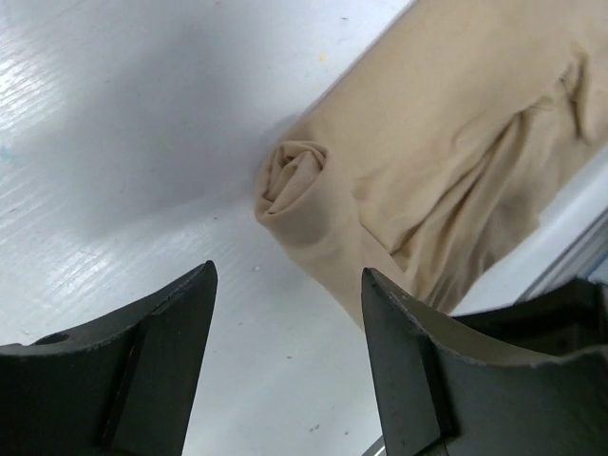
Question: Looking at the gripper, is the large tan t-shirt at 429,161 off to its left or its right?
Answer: Right.

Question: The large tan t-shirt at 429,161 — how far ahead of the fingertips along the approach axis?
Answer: About 0.111 m.

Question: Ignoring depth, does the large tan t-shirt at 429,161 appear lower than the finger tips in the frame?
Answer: No.

